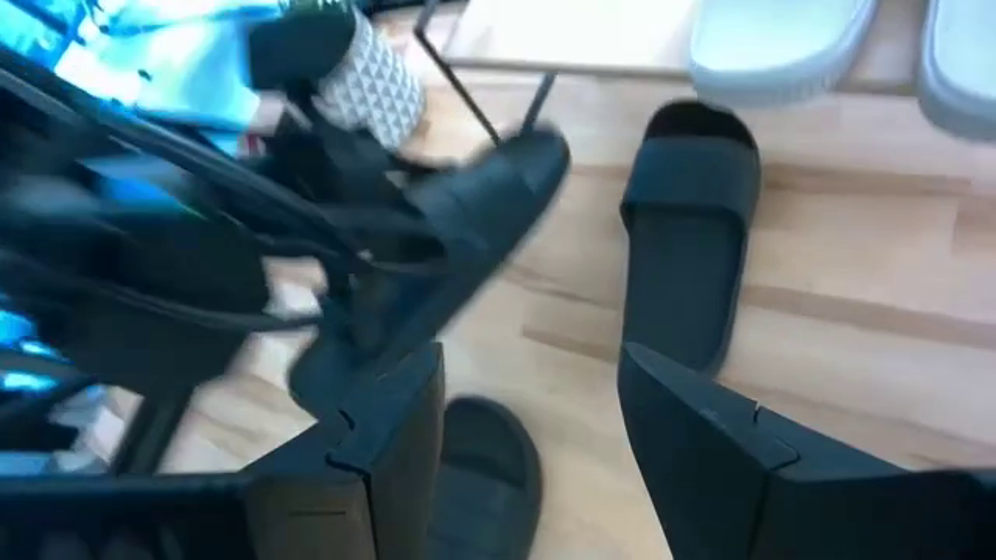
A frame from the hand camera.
I need to point straight at the light grey slide near (775, 47). How much left/right, how much up/down (centimeters)? Roughly is fine.
Answer:
right 13, up 8
quick check: the black slide near (693, 189) left or right of the tool tip
Answer:
right
Teleop check — nudging the hand 10 cm forward, would it still be short of the light grey slide near (775, 47)? (yes/no)
Answer:
yes
The black slide near (693, 189): how far in front of the fingers, along the direction the hand points (centimeters)? Roughly is fine. Digits only.
Answer:
27
